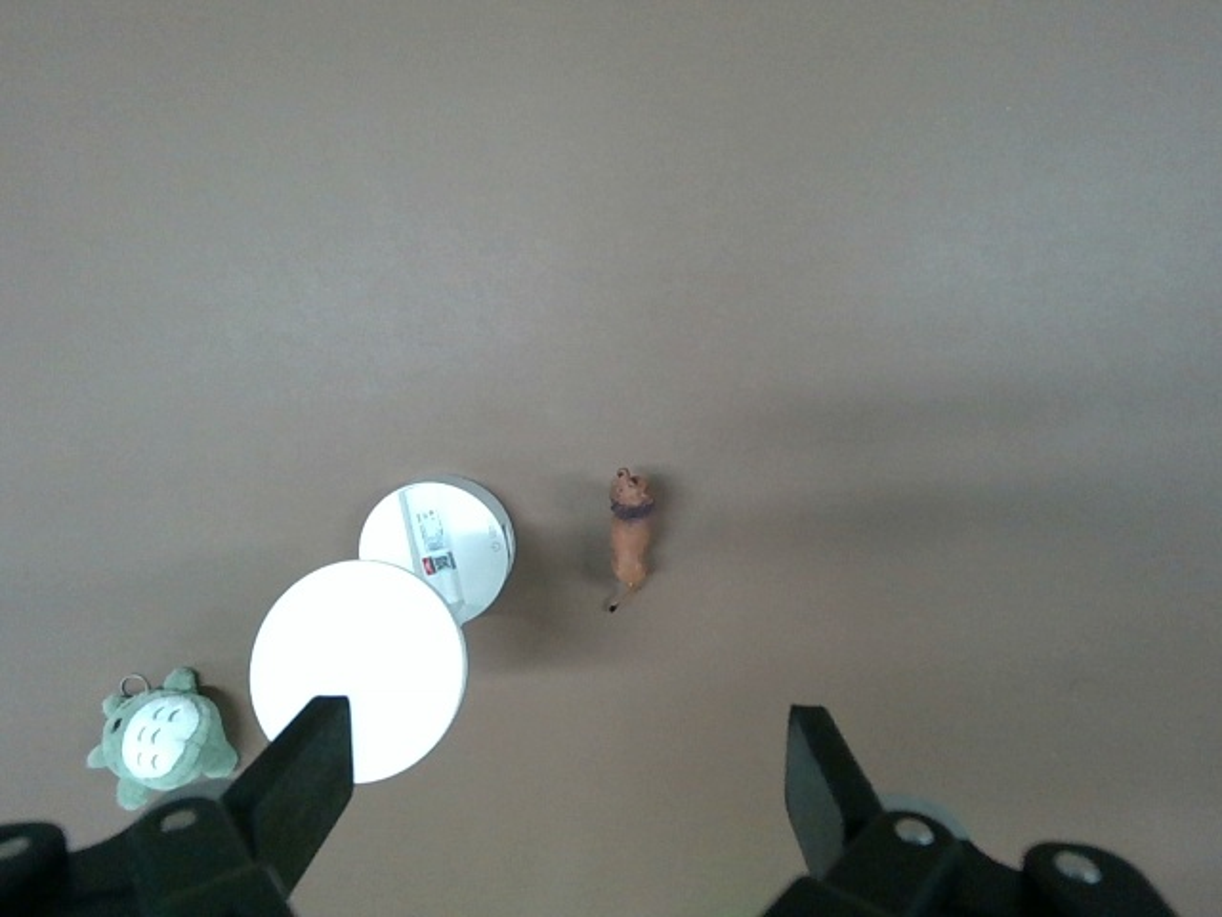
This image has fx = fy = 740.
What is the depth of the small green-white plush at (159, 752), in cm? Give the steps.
Actual span ≈ 8.4 cm
Edge pixels: (136, 693), (173, 787)
Span in pixels = √((173 - 136)² + (787 - 693)²) = 101 px
Depth = focal length × actual span / span in pixels = 740 × 8.4 / 101 = 61.5 cm
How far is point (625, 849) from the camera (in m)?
0.654
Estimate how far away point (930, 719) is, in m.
0.630
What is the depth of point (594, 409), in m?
0.594
